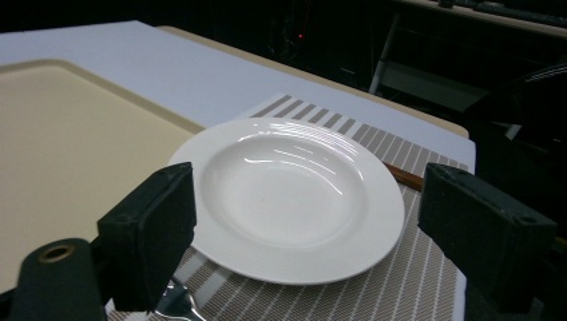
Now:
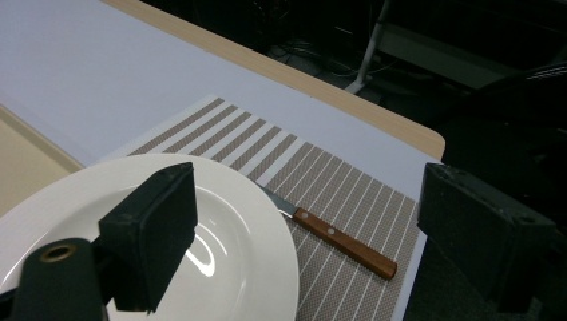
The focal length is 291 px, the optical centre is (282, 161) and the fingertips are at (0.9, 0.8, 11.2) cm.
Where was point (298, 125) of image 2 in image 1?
[353, 113]
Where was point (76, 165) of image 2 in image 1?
[201, 126]
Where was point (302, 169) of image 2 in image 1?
[367, 139]
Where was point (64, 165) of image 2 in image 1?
[190, 127]
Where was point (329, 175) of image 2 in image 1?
[388, 144]
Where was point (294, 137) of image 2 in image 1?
[353, 120]
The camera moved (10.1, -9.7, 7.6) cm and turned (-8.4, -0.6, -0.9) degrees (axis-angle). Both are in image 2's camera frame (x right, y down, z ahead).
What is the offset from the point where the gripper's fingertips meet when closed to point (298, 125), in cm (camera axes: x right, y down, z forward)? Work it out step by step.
Same point in image 1: (353, 113)
Lens distortion: small
Corrected for the turn = (353, 113) rotated by (8.4, 0.6, 0.9) degrees = (360, 69)
Disparity in x = 360 - 298 = 62 px
Pixels from centre = 360 - 282 = 78 px
Depth = (focal length * move right - pixels from centre * move ahead) / disparity = (291 * 10.1 - 78 * 7.6) / 62 = (2939.1 - 592.8) / 62 = 2346.3 / 62 = 37.8 cm
Right of the camera = (x - centre x) * depth / focal length = (298 - 282) * 37.8 / 291 = 2.1 cm
Down from the camera = (y - centre y) * depth / focal length = (125 - 161) * 37.8 / 291 = -4.7 cm
From the fingertips = (right, down, depth) - fingertips = (2.1, -4.7, 37.8) - (0.9, 0.8, 11.2) = (1.2, -5.5, 26.6) cm
Would the fingertips close on that exact spot? no
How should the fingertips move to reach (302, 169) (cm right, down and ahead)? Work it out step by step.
Same point in image 1: (367, 139)
Lens distortion: small
Corrected for the turn = (367, 139) rotated by (8.4, 0.6, 0.9) degrees = (373, 97)
Disparity in y = 97 - 169 = -72 px
Pixels from centre = 97 - 161 = -64 px
Depth = (focal length * move down - pixels from centre * move ahead) / disparity = (291 * (-9.7) - (-64) * 7.6) / (-72) = (-2822.7 - (-486.4)) / (-72) = -2336.3 / (-72) = 32.4 cm
Right of the camera = (x - centre x) * depth / focal length = (302 - 282) * 32.4 / 291 = 2.2 cm
Down from the camera = (y - centre y) * depth / focal length = (169 - 161) * 32.4 / 291 = 0.9 cm
From the fingertips = (right, down, depth) - fingertips = (2.2, 0.9, 32.4) - (0.9, 0.8, 11.2) = (1.3, 0.1, 21.2) cm
Would the fingertips close on that exact spot? no
